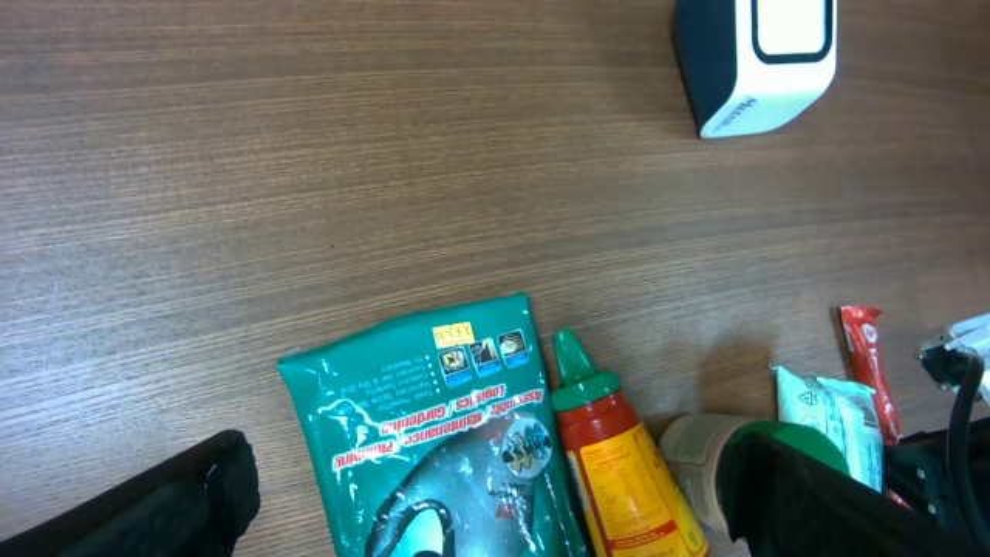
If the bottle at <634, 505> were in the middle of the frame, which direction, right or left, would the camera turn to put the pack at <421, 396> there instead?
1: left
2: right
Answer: 1: left
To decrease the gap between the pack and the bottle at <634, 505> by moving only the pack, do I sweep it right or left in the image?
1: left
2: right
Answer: 2: right
